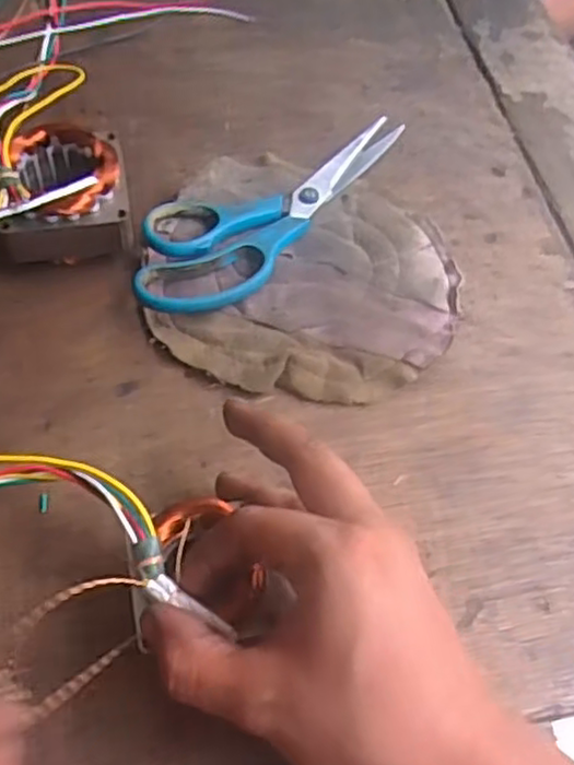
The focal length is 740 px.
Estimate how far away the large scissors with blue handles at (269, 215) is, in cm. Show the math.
Endpoints: (142, 235), (404, 131)
Actual size ~ 17.8 cm
Apparent size = sqrt((404 - 142)**2 + (235 - 131)**2) = 282 px
Distance from the camera = focal length * actual size / apparent size = 740 * 17.8 / 282 = 46.7 cm
